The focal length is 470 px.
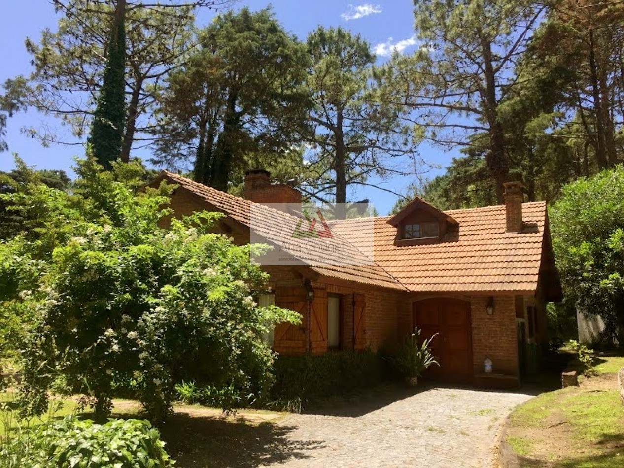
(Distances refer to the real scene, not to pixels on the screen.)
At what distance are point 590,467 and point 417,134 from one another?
68.1ft

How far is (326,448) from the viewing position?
7.16m

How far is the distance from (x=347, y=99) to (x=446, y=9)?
6917 mm

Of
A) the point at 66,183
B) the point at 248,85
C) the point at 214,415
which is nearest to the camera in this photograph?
the point at 214,415

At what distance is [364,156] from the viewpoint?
28188 mm

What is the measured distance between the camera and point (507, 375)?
526 inches

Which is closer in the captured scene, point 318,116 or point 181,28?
point 181,28

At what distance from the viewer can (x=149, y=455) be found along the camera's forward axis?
15.1 ft

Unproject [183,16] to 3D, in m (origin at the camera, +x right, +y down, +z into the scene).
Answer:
(-5.36, -9.08, 19.58)

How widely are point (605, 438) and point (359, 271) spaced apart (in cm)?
799

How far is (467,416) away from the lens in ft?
31.3

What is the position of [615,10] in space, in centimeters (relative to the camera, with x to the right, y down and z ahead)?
(1111, -817, 1716)

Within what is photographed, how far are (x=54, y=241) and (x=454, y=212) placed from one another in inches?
575

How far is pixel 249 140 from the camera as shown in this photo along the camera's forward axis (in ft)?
88.4

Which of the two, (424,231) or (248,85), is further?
(248,85)

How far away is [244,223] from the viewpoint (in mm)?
11883

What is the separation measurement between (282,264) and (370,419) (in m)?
3.98

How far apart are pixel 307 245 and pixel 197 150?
15.8 metres

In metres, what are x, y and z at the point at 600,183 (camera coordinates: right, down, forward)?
(10.68, -1.86, 17.41)

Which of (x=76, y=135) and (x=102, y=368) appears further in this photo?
(x=76, y=135)

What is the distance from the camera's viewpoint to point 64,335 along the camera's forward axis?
251 inches

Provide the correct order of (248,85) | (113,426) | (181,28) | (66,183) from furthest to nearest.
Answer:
(66,183) > (248,85) > (181,28) > (113,426)

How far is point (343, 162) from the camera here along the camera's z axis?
93.5 ft
